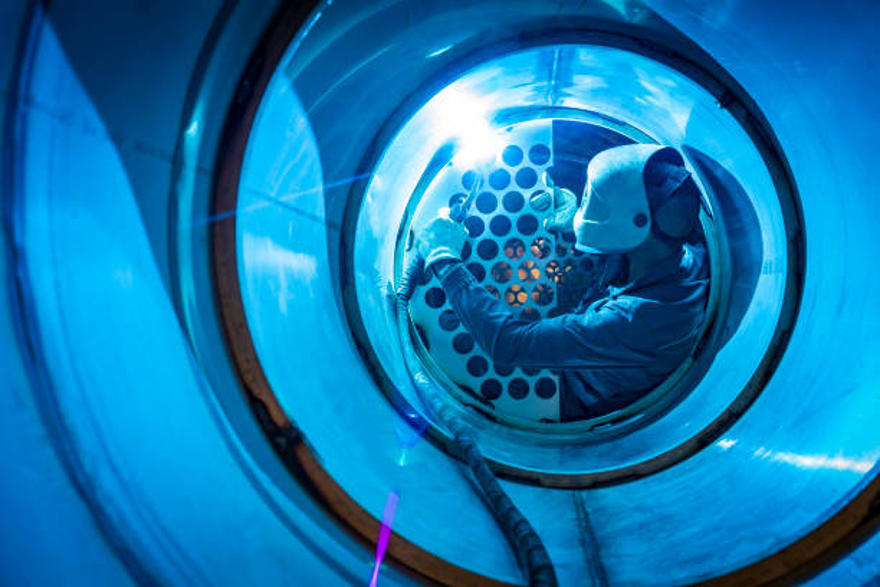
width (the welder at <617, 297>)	0.5m
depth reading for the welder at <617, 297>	1.6m
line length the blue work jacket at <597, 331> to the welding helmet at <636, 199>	0.3m
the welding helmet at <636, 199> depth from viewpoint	1.4m
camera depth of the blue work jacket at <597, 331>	1.5m
